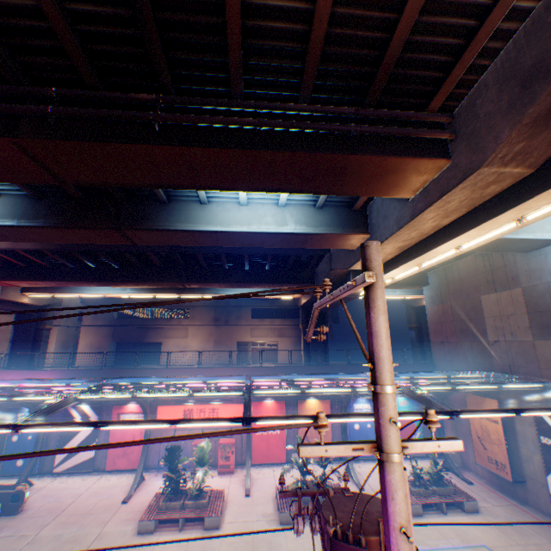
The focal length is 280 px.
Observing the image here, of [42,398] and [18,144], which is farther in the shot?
[42,398]

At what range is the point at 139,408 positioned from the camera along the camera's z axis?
20844 mm

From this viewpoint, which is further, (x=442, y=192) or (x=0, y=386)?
(x=0, y=386)

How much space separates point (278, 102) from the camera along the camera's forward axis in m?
7.59

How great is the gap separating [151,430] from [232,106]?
2256 cm

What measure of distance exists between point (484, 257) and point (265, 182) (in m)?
17.8

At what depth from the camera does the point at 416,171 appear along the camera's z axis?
26.8 ft

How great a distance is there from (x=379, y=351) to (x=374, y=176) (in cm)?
719

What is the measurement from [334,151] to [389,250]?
260 inches

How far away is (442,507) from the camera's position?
48.7ft

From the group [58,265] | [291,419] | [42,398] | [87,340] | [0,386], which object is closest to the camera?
[291,419]

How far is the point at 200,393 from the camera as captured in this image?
11.8m

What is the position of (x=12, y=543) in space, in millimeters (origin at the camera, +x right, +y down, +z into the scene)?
(-12239, 12480, 12820)

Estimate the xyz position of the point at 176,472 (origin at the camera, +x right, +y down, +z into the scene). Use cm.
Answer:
(-549, 1086, 1520)

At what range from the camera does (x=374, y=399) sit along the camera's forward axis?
251 centimetres

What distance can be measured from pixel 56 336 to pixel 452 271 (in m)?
50.6

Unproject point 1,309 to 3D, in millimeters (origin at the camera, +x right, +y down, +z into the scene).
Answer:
(-27076, 3358, 27203)

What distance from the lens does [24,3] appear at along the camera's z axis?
214 inches

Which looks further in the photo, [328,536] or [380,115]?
[380,115]

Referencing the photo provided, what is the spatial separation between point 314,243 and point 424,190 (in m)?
5.96

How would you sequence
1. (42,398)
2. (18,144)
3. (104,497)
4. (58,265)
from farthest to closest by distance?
1. (58,265)
2. (104,497)
3. (42,398)
4. (18,144)

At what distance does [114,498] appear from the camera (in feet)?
54.0

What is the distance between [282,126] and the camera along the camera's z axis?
23.1 ft
